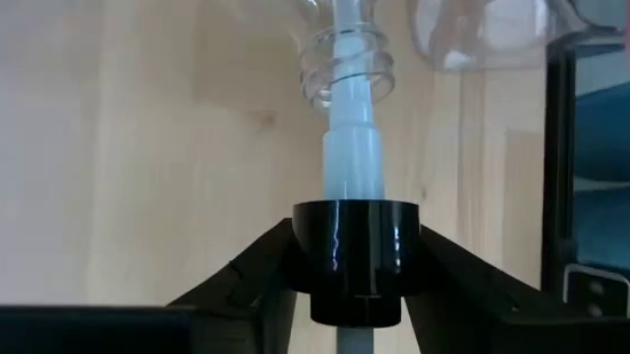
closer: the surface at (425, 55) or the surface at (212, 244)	the surface at (212, 244)
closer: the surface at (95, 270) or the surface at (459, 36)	the surface at (95, 270)
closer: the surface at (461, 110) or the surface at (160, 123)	the surface at (160, 123)
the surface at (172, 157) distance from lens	20.3 centimetres
